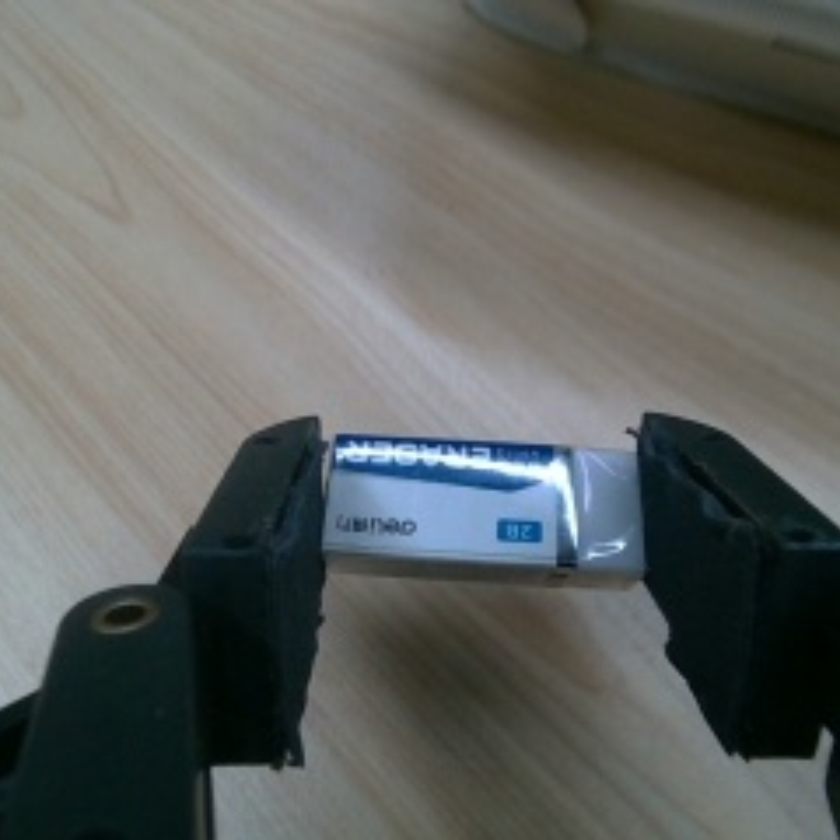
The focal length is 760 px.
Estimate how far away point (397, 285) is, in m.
0.159
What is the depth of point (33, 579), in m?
0.130
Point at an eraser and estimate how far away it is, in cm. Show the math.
Location: (470, 512)
Endpoints: (482, 578), (490, 442)
Size in pixels = √((490 − 482)² + (578 − 442)²) = 136 px
Physical size ≈ 1.7 cm
Distance from the camera = focal length × physical size / size in pixels = 760 × 1.7 / 136 = 9.5 cm
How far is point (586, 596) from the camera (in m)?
0.127
